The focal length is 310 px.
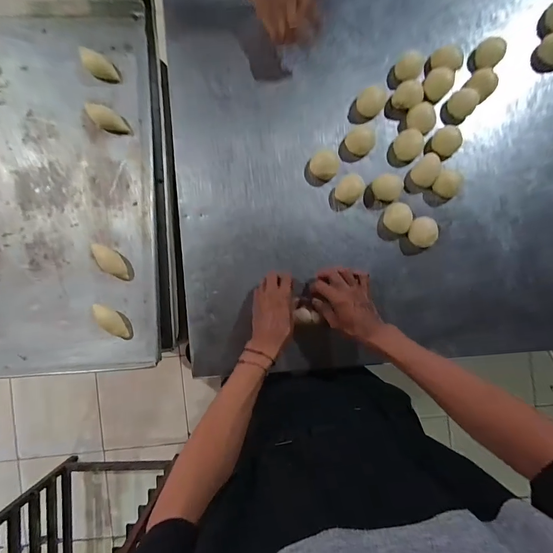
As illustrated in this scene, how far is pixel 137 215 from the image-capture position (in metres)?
0.623

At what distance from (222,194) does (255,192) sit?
2.46 inches

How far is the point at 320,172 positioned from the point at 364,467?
50.2 centimetres

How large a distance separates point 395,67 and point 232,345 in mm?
629

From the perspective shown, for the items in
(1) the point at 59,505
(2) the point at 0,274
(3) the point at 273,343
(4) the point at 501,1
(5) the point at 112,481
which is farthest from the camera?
(5) the point at 112,481

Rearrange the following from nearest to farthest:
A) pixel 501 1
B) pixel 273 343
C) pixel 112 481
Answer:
pixel 273 343 → pixel 501 1 → pixel 112 481

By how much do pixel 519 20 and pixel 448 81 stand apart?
0.660 ft

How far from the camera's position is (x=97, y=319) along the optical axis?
0.566 m

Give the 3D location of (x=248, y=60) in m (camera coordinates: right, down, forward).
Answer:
(-0.058, -0.412, 0.651)

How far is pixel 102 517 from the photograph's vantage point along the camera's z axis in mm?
1297

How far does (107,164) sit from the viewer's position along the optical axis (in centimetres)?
63.3

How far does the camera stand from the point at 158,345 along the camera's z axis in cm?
56.4

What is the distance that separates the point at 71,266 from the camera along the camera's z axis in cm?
60.2

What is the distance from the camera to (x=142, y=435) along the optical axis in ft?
4.512

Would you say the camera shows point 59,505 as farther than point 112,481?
No

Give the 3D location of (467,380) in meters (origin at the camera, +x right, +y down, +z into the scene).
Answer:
(0.255, 0.143, 0.424)

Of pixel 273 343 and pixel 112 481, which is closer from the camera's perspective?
pixel 273 343

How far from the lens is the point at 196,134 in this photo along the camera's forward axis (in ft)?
2.082

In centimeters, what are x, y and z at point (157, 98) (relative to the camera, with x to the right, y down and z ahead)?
(-23.9, -34.8, 64.9)

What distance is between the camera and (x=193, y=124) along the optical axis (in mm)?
639

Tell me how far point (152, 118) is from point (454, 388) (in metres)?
0.708

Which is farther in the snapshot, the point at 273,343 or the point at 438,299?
the point at 438,299

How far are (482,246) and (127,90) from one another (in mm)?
763
